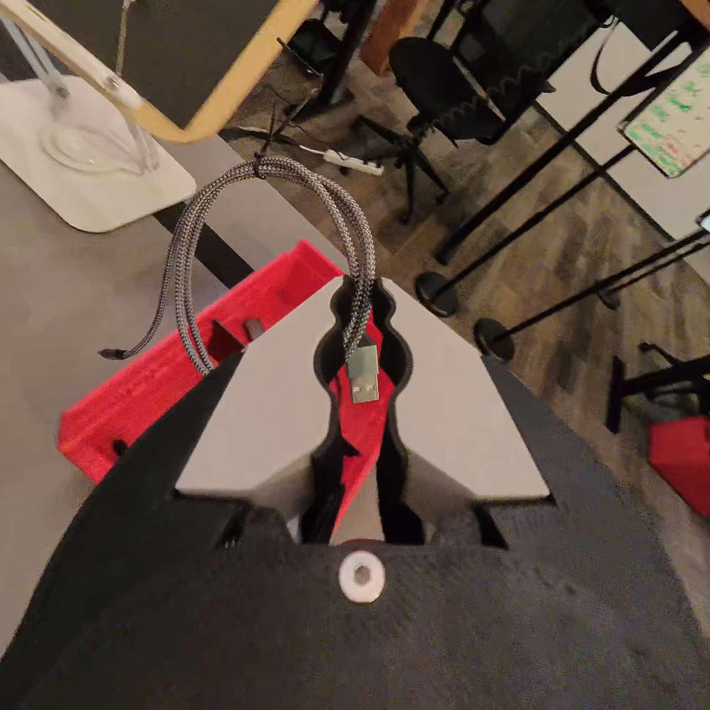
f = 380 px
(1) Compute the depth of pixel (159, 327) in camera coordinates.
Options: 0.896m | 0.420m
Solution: 0.420m
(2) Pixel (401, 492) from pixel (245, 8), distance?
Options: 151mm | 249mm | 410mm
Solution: 410mm
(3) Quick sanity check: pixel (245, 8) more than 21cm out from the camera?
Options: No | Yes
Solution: Yes
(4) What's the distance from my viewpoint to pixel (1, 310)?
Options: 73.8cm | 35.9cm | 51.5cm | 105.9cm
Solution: 35.9cm
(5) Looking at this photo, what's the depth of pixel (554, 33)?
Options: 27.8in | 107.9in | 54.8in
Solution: 54.8in
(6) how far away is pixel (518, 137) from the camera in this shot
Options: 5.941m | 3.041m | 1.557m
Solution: 3.041m
